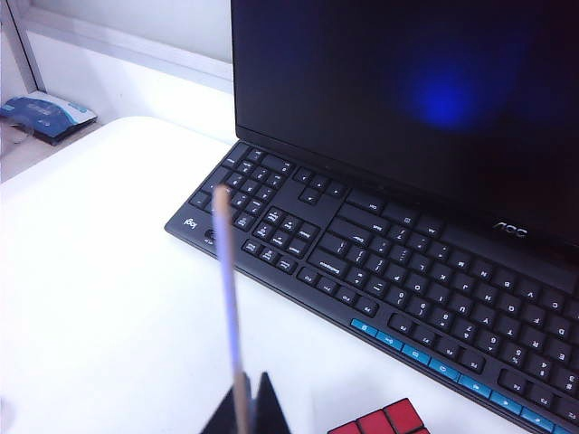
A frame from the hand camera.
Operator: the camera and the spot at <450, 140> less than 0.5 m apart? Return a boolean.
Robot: true
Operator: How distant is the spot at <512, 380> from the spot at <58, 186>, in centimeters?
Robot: 49.5 cm
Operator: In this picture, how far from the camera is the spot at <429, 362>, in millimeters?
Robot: 328 mm
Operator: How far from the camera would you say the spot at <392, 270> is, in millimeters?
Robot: 374 mm
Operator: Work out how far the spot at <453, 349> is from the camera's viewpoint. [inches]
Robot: 13.0 in
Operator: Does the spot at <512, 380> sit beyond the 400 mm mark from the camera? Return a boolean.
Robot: false
